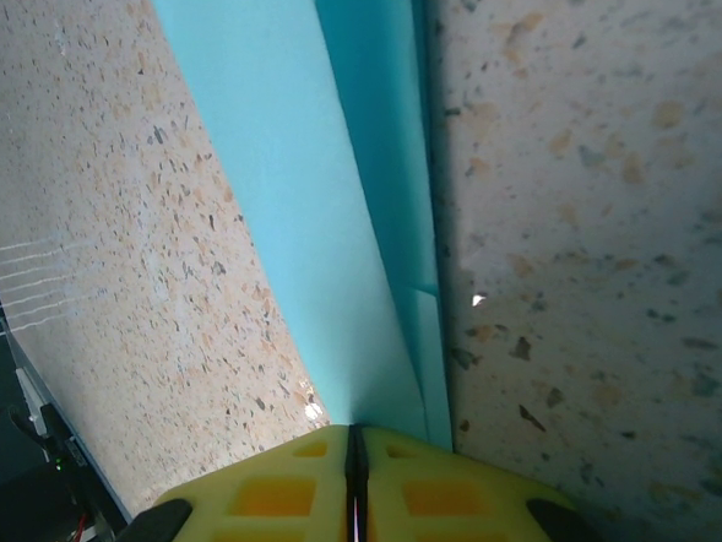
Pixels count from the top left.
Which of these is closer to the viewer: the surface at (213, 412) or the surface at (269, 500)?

The surface at (269, 500).

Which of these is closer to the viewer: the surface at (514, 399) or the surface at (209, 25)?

The surface at (514, 399).

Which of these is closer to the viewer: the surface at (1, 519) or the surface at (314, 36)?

The surface at (314, 36).

